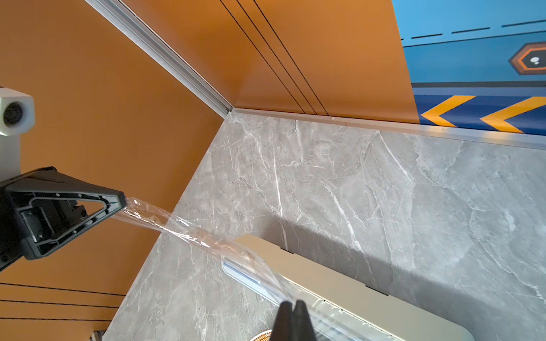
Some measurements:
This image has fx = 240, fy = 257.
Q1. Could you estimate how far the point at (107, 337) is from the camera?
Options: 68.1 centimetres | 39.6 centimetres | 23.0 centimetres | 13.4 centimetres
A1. 68.1 centimetres

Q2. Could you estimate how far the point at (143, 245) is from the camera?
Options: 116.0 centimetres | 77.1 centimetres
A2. 77.1 centimetres

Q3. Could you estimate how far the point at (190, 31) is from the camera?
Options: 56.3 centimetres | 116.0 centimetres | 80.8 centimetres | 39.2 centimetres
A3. 56.3 centimetres

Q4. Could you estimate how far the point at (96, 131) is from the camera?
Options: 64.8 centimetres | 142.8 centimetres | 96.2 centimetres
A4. 64.8 centimetres

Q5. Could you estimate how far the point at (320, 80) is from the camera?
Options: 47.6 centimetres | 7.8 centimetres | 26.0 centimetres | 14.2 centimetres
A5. 47.6 centimetres

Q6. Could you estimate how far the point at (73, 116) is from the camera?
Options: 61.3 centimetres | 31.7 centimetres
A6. 61.3 centimetres

